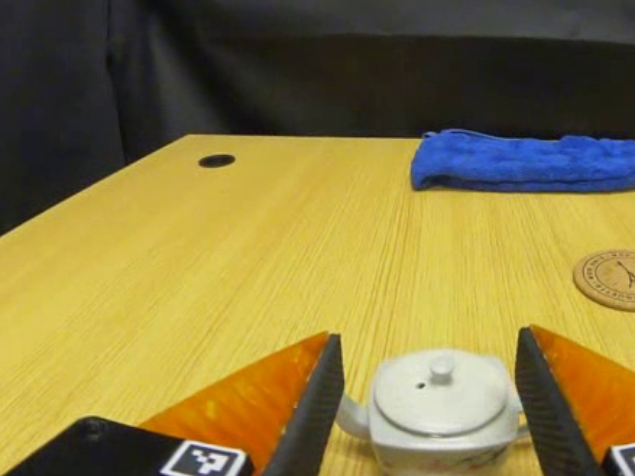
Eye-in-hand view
Determine the distance from the spot at (473, 203) to the spot at (214, 90).
A. 35.4 inches
B. 21.5 inches
B
does the camera sit more than 24 inches from the spot at (473, 203)
A. No
B. Yes
A
Report the depth value at the spot at (398, 242).
A. 16.0 inches
B. 31.1 inches
A
Between the spot at (554, 143) and the spot at (300, 446), what's closest to the camera?
A. the spot at (554, 143)
B. the spot at (300, 446)
B
is the spot at (214, 90) more distant from the lens than the spot at (350, 31)
A. Yes
B. No
A
